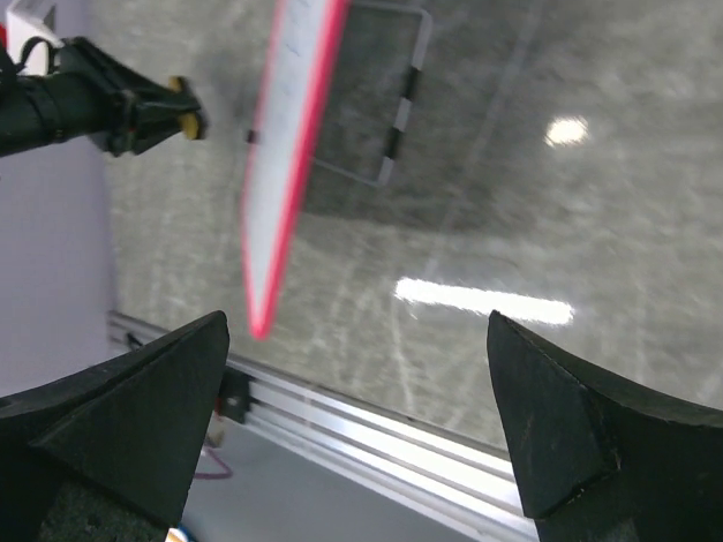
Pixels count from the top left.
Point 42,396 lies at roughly 3.2 inches from the camera.
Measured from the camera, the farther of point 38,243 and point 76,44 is point 38,243.
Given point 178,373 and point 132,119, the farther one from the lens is point 132,119.
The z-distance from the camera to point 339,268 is 18.7 inches.
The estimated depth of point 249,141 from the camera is 20.8 inches.
